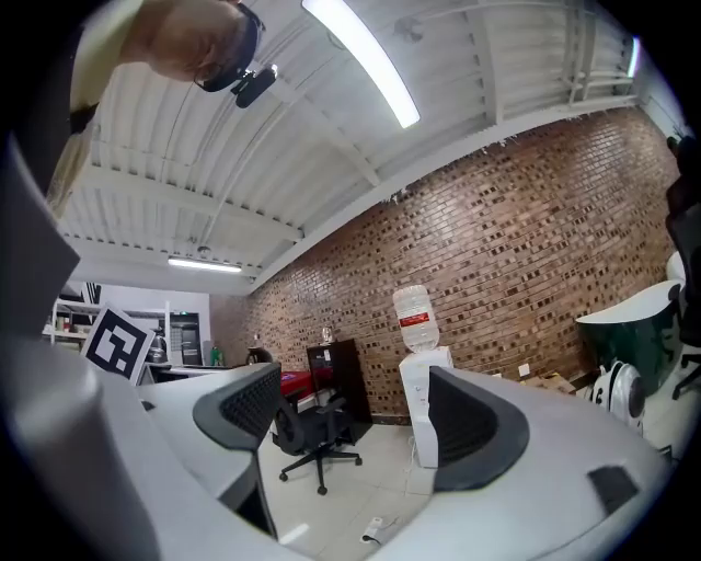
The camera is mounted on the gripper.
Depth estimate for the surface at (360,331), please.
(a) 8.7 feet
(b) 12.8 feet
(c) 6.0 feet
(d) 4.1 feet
c
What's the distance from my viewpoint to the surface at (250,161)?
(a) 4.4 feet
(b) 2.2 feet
a
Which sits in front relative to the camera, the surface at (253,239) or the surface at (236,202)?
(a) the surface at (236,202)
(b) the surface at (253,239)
a
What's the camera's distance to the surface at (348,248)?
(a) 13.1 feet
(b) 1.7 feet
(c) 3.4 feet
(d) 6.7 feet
d
